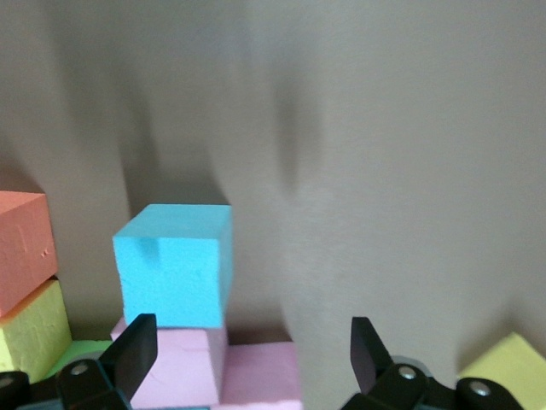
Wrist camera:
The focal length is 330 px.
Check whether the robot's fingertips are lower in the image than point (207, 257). Yes.
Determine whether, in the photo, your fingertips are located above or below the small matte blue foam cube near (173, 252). In the photo, the fingertips are below the small matte blue foam cube near (173, 252).
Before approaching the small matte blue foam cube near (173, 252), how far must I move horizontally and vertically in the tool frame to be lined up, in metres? The sideways and vertical offset from the gripper's axis to the small matte blue foam cube near (173, 252) is 0.046 metres to the left and 0.036 metres up.
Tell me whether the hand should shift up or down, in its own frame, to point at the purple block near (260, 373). For pointing at the purple block near (260, 373), the required vertical shift in the gripper's own frame is down.
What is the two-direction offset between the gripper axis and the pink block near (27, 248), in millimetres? In gripper coordinates, pointing the fingers straight at the pink block near (27, 248) calls for a shift of 155 millimetres to the left and 31 millimetres up.
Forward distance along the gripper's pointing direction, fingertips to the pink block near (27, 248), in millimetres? Measured along the approach axis, the fingertips are short of the pink block near (27, 248) by 57 millimetres.
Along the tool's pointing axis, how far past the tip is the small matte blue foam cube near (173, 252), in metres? Projected onto the approach axis, the distance from the fingertips to the small matte blue foam cube near (173, 252) comes to 0.023 metres.
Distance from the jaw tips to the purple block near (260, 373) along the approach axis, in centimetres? Only counting the approach direction, the purple block near (260, 373) is forward of the fingertip plane by 7.4 centimetres.
